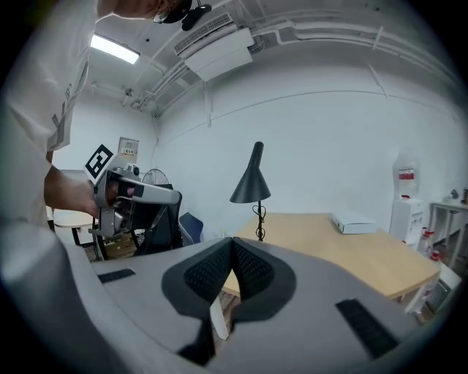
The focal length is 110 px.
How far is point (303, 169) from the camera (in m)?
1.038
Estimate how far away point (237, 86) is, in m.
1.385
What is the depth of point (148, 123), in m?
2.163
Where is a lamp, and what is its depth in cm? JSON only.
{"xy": [252, 188], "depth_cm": 34.5}
